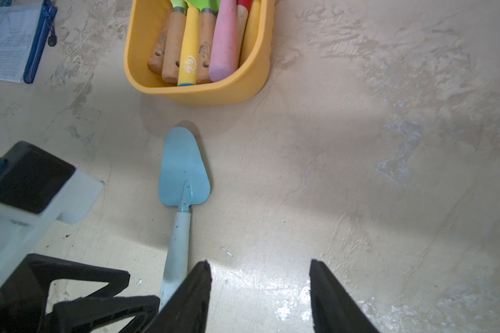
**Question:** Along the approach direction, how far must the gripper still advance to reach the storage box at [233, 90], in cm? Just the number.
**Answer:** 15.2

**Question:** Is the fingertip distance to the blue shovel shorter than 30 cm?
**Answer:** Yes.

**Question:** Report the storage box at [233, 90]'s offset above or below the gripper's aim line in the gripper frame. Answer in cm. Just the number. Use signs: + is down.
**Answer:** -5.4

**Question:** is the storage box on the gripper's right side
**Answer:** No.

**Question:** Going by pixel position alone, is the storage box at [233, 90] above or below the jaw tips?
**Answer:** Above.

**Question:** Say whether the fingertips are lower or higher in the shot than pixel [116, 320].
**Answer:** Higher.

